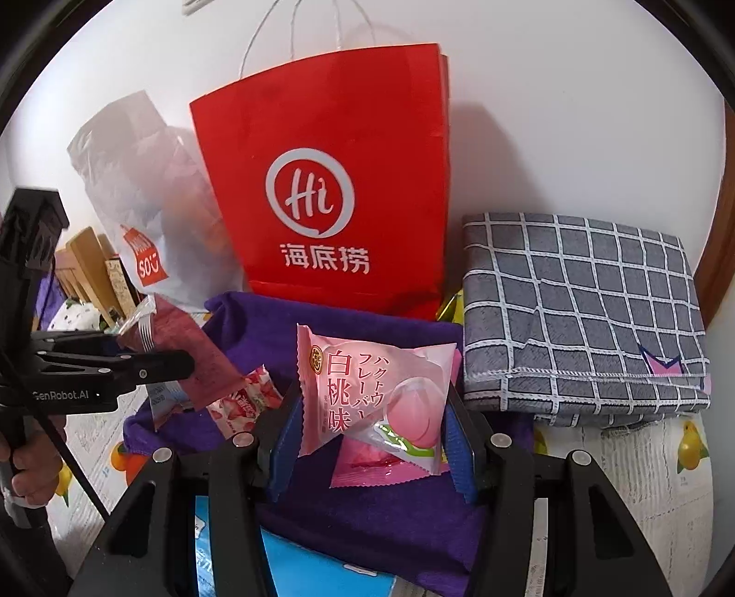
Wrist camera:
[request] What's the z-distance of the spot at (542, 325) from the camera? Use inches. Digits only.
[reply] 8.4
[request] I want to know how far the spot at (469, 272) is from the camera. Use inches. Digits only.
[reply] 10.4
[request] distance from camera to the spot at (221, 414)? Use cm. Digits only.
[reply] 21.9
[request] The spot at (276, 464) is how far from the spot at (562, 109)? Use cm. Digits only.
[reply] 38.5
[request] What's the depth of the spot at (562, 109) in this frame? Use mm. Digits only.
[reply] 210
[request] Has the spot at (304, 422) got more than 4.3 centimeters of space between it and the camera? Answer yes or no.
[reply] yes
